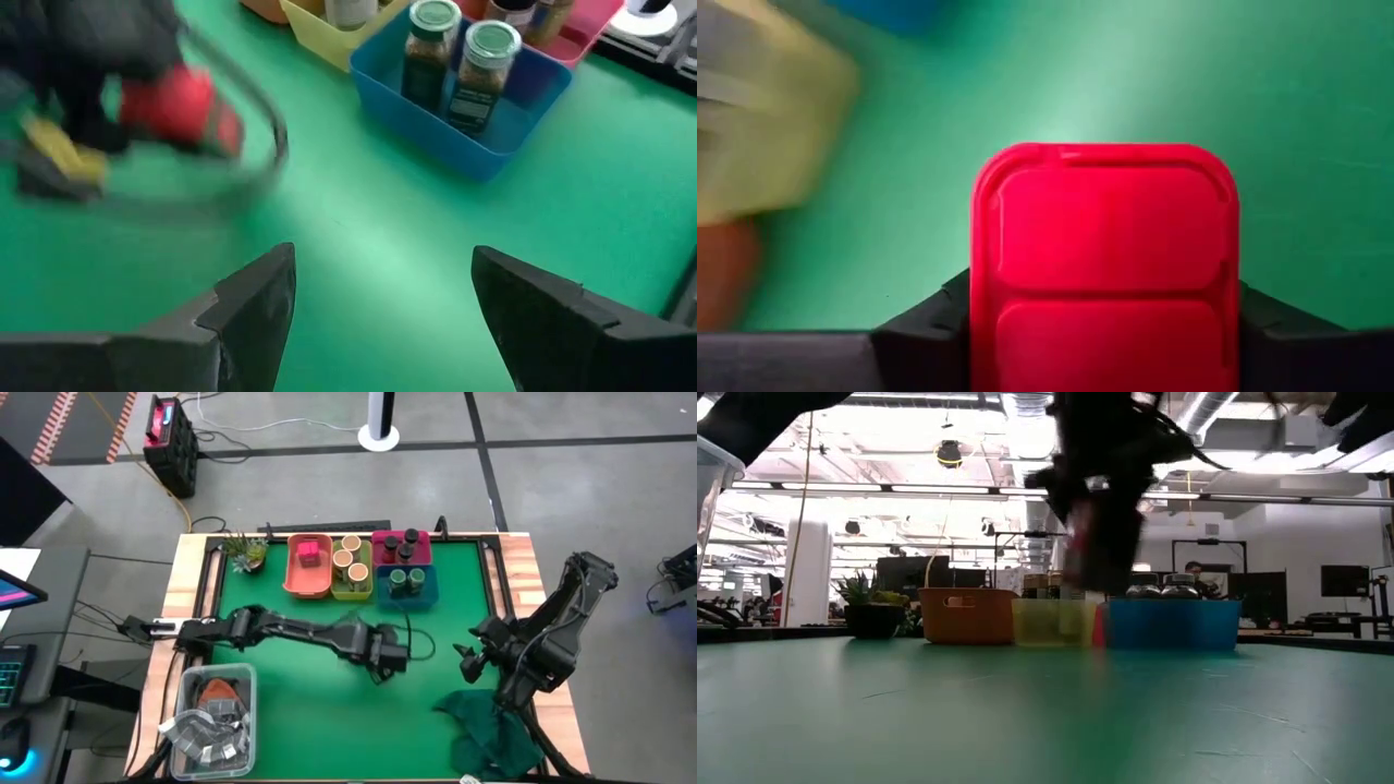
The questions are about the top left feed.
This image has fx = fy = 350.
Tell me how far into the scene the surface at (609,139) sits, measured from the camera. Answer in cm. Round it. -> Maybe 37 centimeters.
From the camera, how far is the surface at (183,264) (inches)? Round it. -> Roughly 13 inches from the viewpoint.
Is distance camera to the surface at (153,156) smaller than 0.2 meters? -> no
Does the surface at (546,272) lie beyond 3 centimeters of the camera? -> yes
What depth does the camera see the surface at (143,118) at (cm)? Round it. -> About 22 centimeters from the camera.
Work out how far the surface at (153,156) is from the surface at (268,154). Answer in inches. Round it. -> Close to 5 inches.
